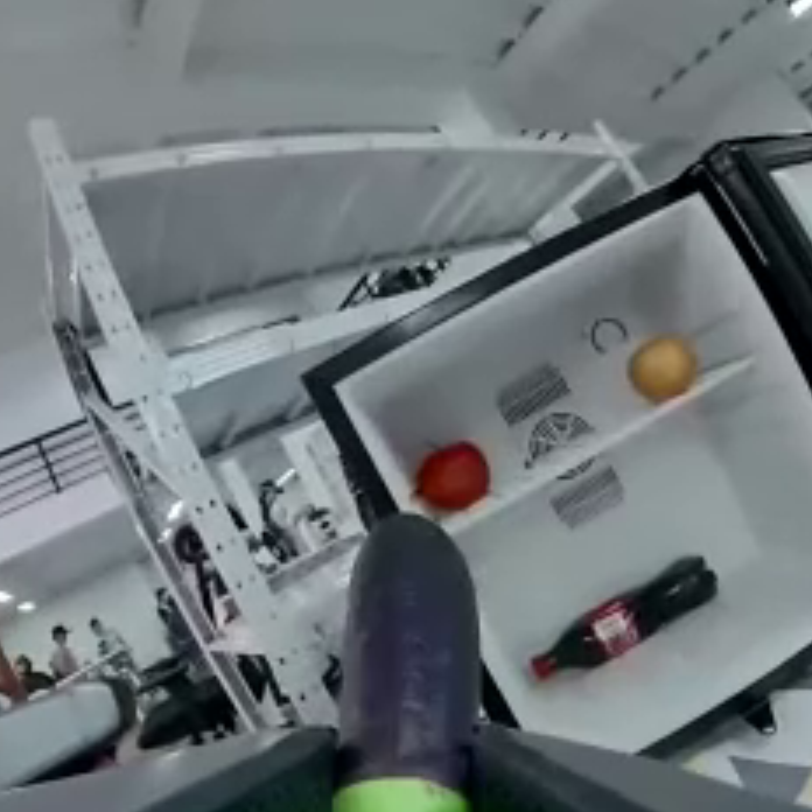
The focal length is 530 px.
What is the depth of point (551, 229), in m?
2.222
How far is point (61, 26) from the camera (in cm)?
118.8
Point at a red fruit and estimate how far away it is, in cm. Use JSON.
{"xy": [453, 474], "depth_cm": 56.7}
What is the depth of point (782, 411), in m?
0.451
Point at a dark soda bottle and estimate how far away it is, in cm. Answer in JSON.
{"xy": [687, 586], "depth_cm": 57.0}
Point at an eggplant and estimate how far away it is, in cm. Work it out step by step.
Position in the image: (414, 617)
Edges: (341, 726), (471, 733)
Apparent size = sqrt((471 - 341)**2 + (733 - 726)**2) = 130 px
Real size ~ 2.8 cm
Depth = focal length * real size / apparent size = 530 * 2.8 / 130 = 11.4 cm
